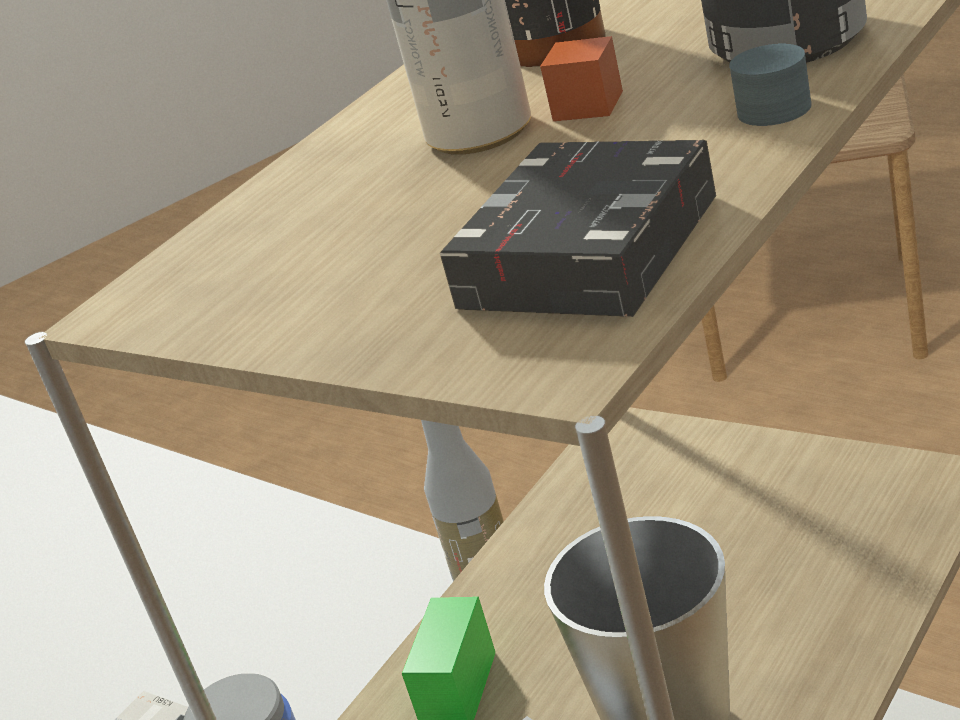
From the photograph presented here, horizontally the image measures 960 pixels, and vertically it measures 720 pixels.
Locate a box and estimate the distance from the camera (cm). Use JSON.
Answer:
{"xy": [581, 228], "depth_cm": 57.8}

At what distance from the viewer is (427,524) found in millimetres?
2834

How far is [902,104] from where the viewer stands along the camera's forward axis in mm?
2790

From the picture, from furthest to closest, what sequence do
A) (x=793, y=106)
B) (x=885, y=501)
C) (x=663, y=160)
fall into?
1. (x=885, y=501)
2. (x=793, y=106)
3. (x=663, y=160)

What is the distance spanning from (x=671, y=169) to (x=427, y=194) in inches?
5.54

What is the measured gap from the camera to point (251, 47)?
444.5 centimetres

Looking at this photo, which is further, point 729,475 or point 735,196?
point 729,475

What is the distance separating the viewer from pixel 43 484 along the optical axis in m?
1.80

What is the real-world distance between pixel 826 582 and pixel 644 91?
0.31 metres

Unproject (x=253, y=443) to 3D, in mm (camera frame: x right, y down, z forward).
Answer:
(-472, 174, 3220)

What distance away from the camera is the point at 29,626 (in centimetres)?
157.0

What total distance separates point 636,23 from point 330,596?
0.82 metres

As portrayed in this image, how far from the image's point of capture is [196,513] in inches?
65.93

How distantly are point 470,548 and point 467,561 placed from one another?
0.01 m

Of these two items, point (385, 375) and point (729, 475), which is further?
point (729, 475)

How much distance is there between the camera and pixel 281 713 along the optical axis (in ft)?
3.78

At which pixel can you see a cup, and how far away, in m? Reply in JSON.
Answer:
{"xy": [670, 593], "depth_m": 0.803}

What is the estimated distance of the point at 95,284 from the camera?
161.26 inches

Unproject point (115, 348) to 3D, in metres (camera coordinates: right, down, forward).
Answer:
(-0.152, -0.005, 0.645)
